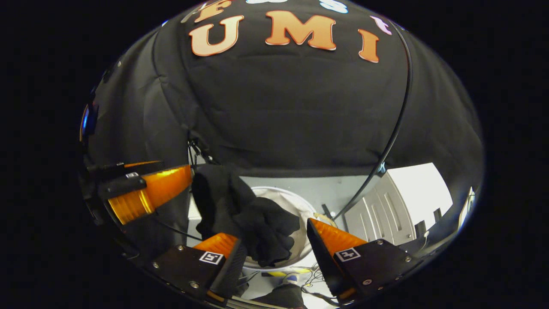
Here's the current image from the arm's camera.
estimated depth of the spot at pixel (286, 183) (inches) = 44
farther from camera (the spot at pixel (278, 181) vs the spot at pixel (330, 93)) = spot at pixel (278, 181)
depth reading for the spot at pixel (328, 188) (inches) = 44
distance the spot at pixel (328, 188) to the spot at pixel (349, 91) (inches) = 35
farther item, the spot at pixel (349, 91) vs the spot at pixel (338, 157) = spot at pixel (338, 157)
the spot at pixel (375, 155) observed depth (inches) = 40
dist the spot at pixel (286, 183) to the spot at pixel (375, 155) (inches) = 34
